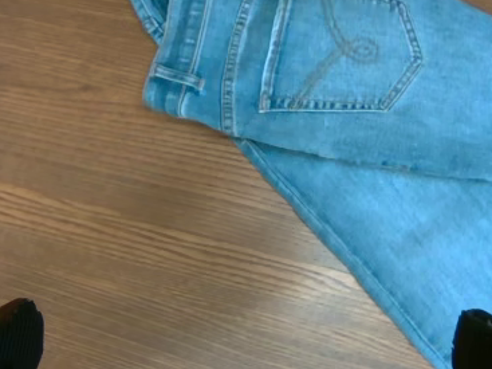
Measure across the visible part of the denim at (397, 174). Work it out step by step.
True span ≈ 28.3 cm
Edge pixels: (347, 266), (487, 14)
Span in the image = √((487 - 347)² + (266 - 14)²) = 288 px
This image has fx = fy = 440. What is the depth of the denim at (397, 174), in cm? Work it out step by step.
Distance = focal length · true span / span in the image = 440 · 28.3 / 288 = 43.2 cm
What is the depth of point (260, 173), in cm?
43.2
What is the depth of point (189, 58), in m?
0.43
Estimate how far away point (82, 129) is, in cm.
44.9
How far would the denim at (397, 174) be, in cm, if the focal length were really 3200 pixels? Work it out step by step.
Distance = focal length · true span / span in the image = 3200 · 28.3 / 288 = 314.4 cm
